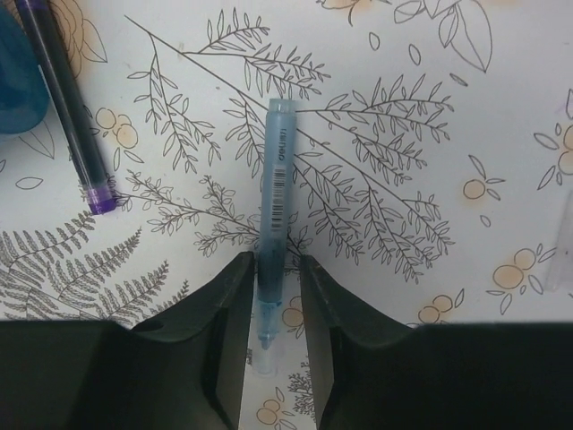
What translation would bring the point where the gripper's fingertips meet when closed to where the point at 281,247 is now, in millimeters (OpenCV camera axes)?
(2, -6, -4)

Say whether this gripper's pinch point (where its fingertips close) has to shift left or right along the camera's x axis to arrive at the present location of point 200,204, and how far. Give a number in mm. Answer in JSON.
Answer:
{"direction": "left", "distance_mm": 32}

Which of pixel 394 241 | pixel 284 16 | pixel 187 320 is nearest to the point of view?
pixel 187 320

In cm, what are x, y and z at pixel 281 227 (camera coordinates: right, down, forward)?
(0.1, 0.4, 14.3)

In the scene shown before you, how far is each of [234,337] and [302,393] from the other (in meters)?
0.103

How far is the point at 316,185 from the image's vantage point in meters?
0.142

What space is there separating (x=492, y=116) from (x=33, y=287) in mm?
211

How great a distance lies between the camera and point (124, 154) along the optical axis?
14.3 centimetres

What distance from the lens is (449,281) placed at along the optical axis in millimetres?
152

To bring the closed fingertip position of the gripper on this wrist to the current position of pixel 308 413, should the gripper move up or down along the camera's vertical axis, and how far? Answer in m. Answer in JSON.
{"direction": "down", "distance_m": 0.081}

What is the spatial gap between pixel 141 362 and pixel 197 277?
120 millimetres

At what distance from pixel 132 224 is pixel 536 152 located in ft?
0.546

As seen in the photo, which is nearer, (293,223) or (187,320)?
(187,320)

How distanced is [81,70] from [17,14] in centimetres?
2.8

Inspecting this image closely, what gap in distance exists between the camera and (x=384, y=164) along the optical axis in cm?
13.8

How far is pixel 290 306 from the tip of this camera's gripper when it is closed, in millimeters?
25

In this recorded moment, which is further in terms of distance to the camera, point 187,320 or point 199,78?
point 199,78

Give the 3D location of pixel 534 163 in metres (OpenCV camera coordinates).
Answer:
(0.099, -0.021, 0.135)

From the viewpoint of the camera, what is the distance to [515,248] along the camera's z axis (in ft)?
0.477

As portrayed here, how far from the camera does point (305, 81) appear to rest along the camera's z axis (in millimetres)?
131

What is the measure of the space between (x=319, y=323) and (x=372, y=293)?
0.078 m

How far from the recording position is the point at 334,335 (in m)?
0.067

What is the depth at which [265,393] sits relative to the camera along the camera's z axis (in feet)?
0.572

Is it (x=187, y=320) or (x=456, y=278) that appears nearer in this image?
(x=187, y=320)

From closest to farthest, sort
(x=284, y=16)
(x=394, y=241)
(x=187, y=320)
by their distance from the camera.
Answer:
(x=187, y=320) → (x=284, y=16) → (x=394, y=241)

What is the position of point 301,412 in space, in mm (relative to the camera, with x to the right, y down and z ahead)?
(11, 98, 177)

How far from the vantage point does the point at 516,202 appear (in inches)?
5.51
